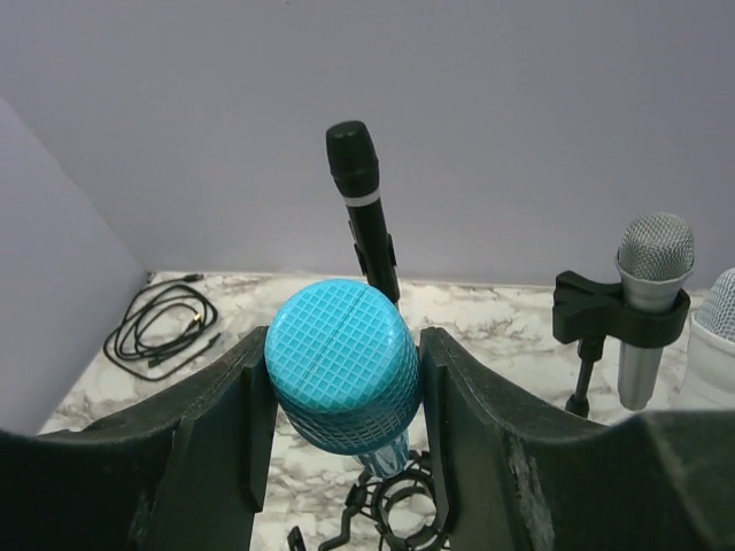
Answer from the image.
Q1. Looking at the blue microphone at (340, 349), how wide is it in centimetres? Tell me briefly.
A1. Roughly 4.4 cm.

